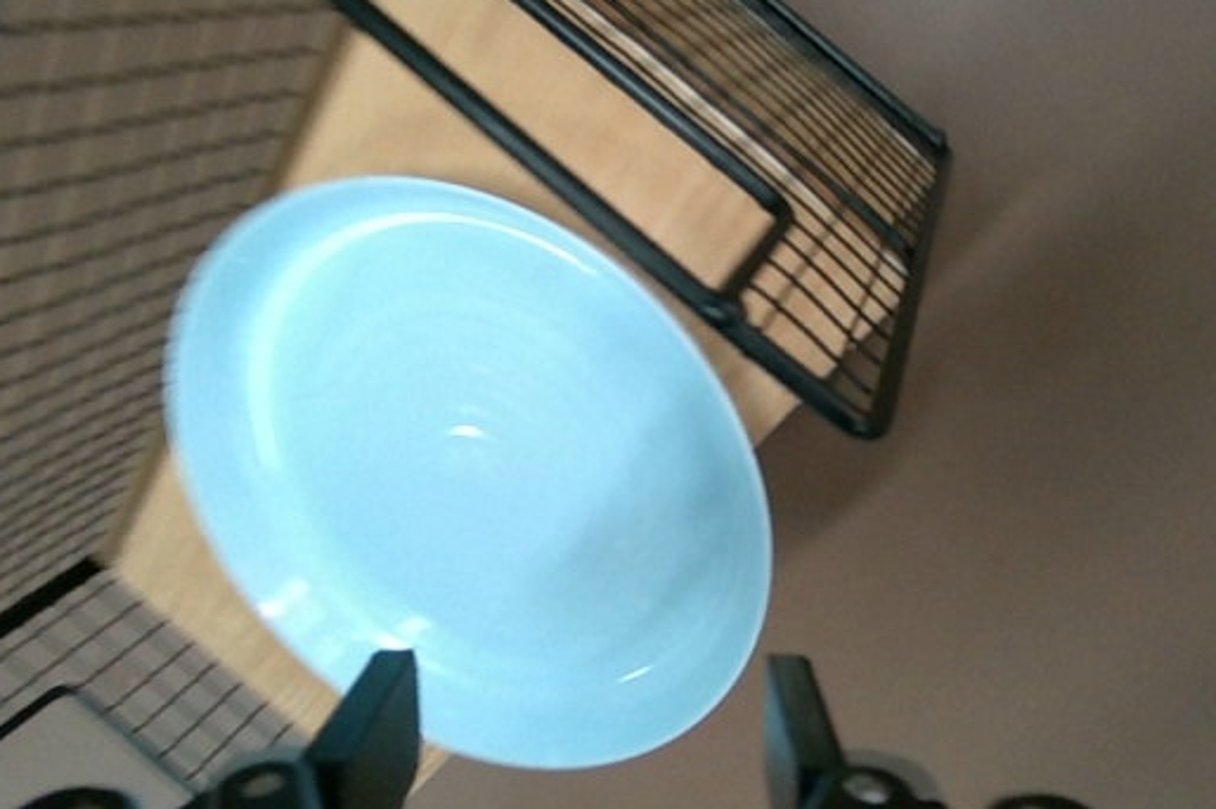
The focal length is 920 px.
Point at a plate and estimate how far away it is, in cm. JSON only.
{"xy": [455, 441], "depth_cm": 26.8}
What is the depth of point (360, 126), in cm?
24.4
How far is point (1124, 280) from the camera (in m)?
0.347
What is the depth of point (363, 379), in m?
0.269
